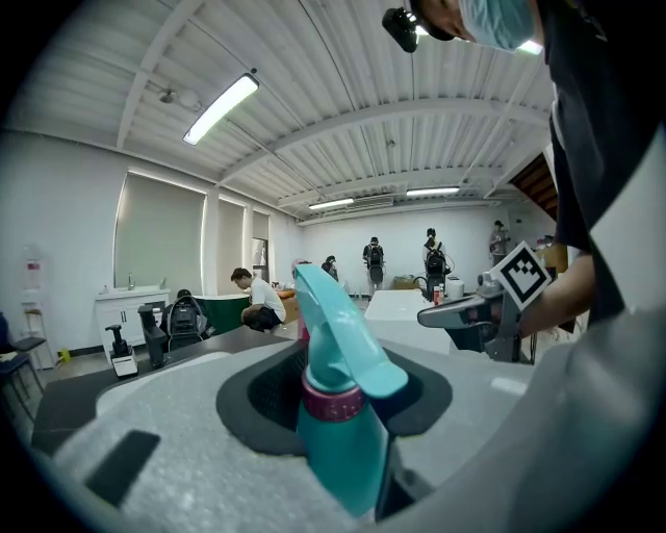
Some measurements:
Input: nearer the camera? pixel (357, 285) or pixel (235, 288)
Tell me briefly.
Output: Closer: pixel (235, 288)
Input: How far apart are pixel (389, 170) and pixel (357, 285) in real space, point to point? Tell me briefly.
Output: Somewhere around 332 centimeters.
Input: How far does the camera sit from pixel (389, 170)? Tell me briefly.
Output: Maybe 292 centimeters.
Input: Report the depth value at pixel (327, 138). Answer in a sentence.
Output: It's 205 centimeters away.
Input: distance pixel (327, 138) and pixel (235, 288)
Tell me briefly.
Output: Approximately 350 centimeters.
